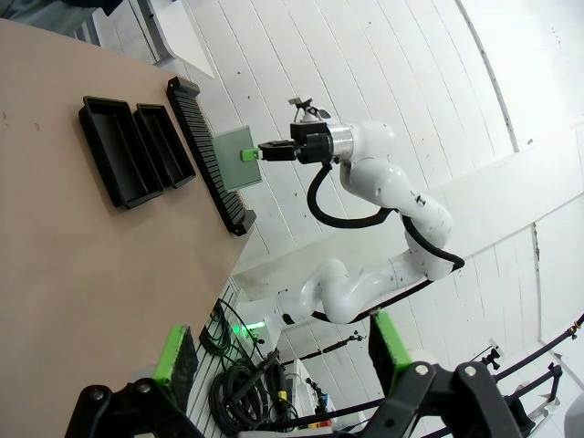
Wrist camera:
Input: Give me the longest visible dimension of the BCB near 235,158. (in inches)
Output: Best guess, 4.5 inches.
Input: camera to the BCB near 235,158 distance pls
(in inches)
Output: I'd say 24.6 inches.
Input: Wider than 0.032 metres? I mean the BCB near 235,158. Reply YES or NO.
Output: YES.
